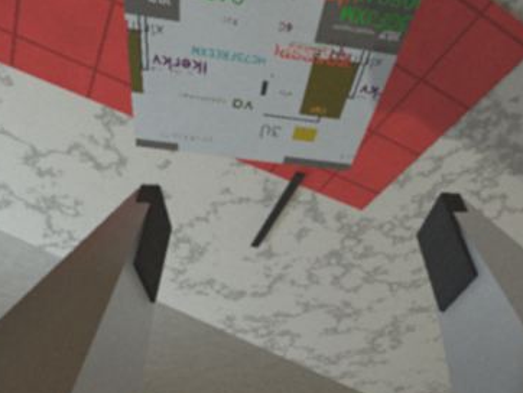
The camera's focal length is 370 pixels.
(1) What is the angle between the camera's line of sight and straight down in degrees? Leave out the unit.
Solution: 45
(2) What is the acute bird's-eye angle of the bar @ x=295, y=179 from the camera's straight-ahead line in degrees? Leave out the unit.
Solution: 23
